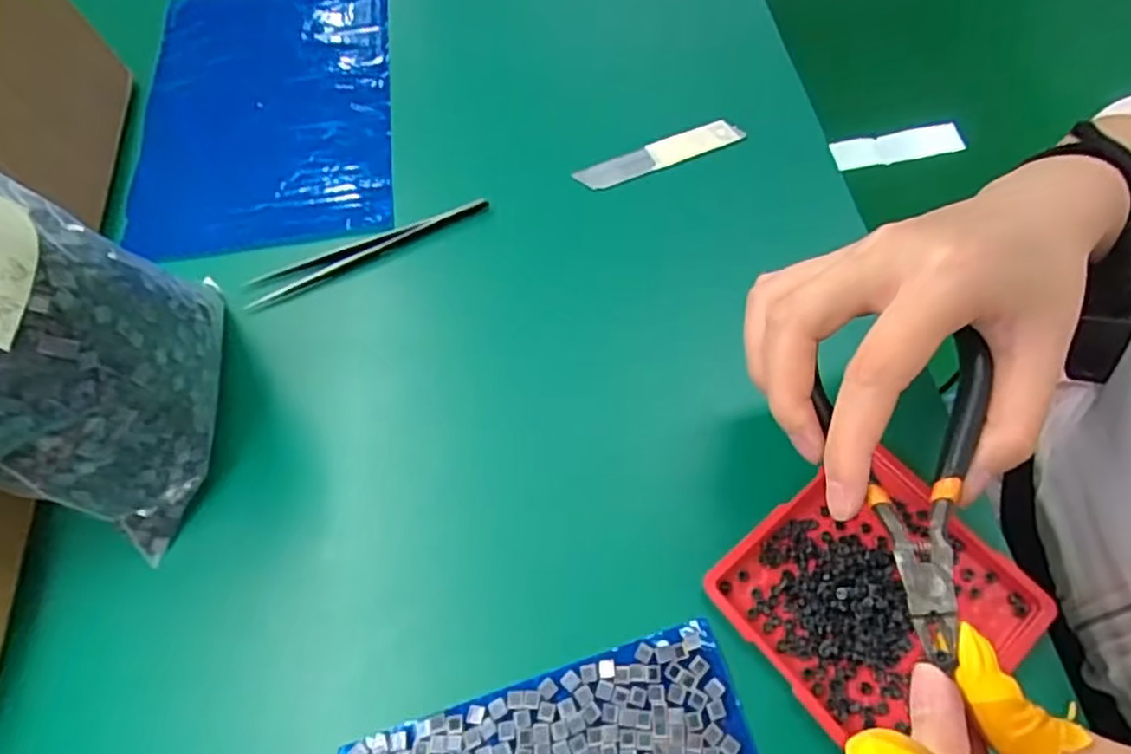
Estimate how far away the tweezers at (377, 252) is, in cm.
36.7
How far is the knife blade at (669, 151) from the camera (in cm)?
39.8
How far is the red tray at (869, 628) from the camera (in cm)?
27.7
